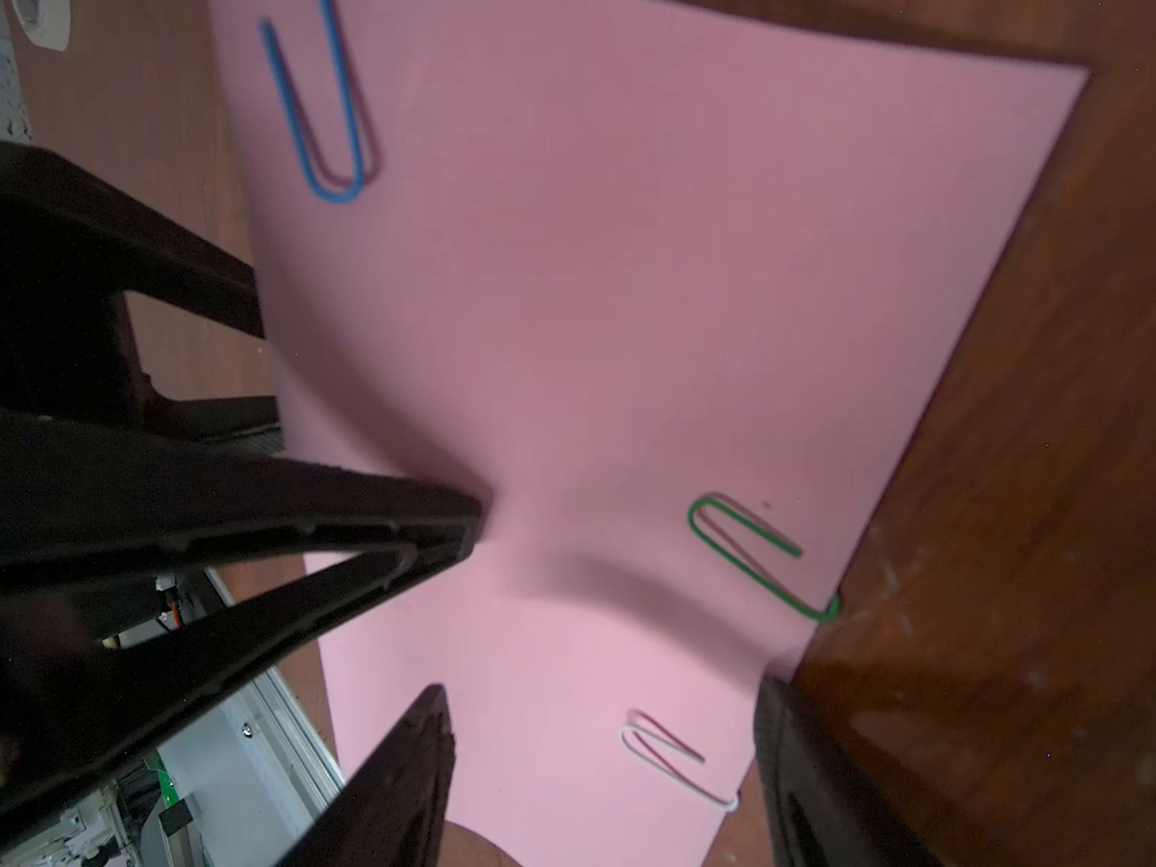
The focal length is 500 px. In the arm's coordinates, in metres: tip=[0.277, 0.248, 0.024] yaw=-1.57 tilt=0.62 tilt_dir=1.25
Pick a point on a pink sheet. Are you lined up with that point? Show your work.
Pink sheet: at (635, 294)
Where the gripper would land, going straight down: (654, 662)
Offset right in the image: about -0.002 m
Offset up in the image: about 0.072 m
Image right, in the arm's axes = (cos(yaw), sin(yaw)) = (cos(-1.57), sin(-1.57)) = (0.001, -1.000)
Image up, in the arm's axes = (-sin(yaw), cos(yaw)) = (1.000, 0.001)
Move = offset right * image right + offset up * image up = -0.002 * (0.001, -1.000) + 0.072 * (1.000, 0.001) = (0.072, 0.002) m
New position = tip + move = (0.277, 0.248) + (0.072, 0.002) = (0.349, 0.250) m
Length of the move = sqrt(0.072^2 + 0.002^2) = 0.072 m
Lined up (within 0.02 m)? 0.072 >= 0.02, so no
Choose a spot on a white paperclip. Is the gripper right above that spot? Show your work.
White paperclip: at (635, 729)
Where the gripper would land, going straight down: (654, 662)
Offset right in the image: about -0.005 m
Offset up in the image: about -0.020 m
Image right, in the arm's axes = (cos(yaw), sin(yaw)) = (cos(-1.57), sin(-1.57)) = (0.001, -1.000)
Image up, in the arm's axes = (-sin(yaw), cos(yaw)) = (1.000, 0.001)
Move = offset right * image right + offset up * image up = -0.005 * (0.001, -1.000) + (-0.020) * (1.000, 0.001) = (-0.020, 0.005) m
New position = tip + move = (0.277, 0.248) + (-0.020, 0.005) = (0.257, 0.253) m
Length of the move = sqrt((-0.020)^2 + 0.005^2) = 0.021 m
Lined up (within 0.02 m)? 0.021 >= 0.02, so no
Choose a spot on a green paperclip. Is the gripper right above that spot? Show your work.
Green paperclip: at (784, 546)
Where the gripper would land, going straight down: (654, 662)
Offset right in the image: about 0.024 m
Offset up in the image: about 0.034 m
Image right, in the arm's axes = (cos(yaw), sin(yaw)) = (cos(-1.57), sin(-1.57)) = (0.001, -1.000)
Image up, in the arm's axes = (-sin(yaw), cos(yaw)) = (1.000, 0.001)
Move = offset right * image right + offset up * image up = 0.024 * (0.001, -1.000) + 0.034 * (1.000, 0.001) = (0.034, -0.024) m
New position = tip + move = (0.277, 0.248) + (0.034, -0.024) = (0.311, 0.224) m
Length of the move = sqrt(0.034^2 + (-0.024)^2) = 0.042 m
Lined up (within 0.02 m)? 0.042 >= 0.02, so no
